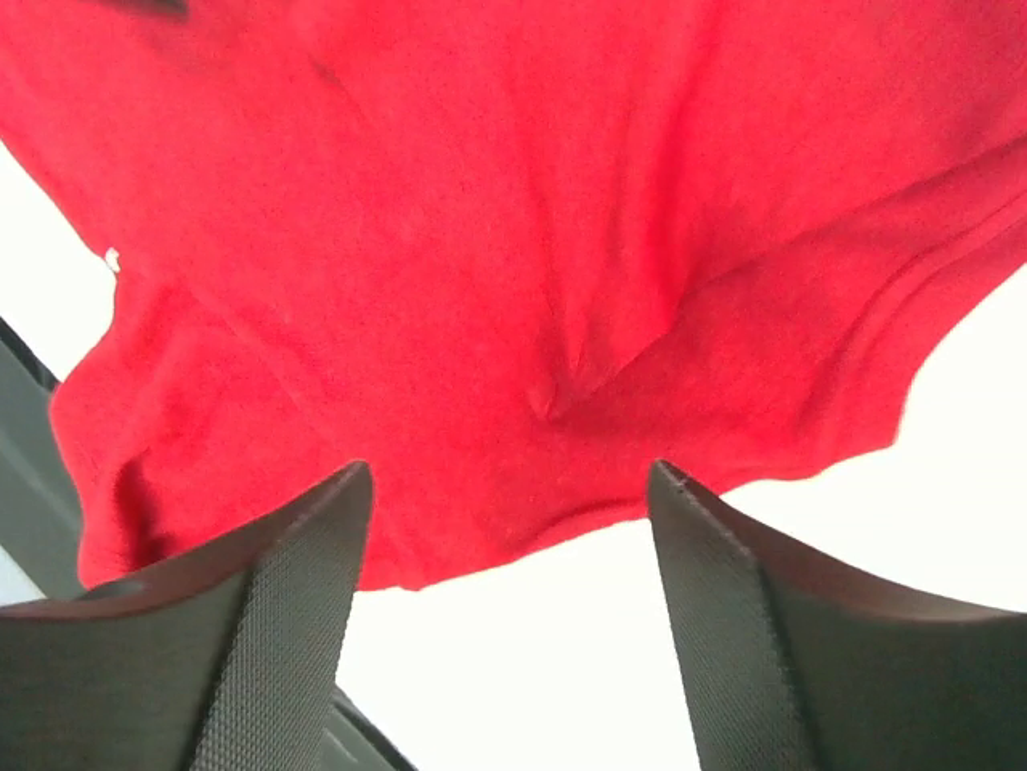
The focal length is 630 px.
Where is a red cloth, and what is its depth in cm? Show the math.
Location: (507, 252)
Edges: (117, 293), (986, 293)
Size in the image = 986 - 117 = 869 px
Real size ≈ 34.0 cm
Distance from the camera = focal length · real size / size in the image = 630 · 34.0 / 869 = 24.6 cm
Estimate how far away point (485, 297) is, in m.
0.23
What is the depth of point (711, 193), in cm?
19.5
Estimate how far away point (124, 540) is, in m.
0.29
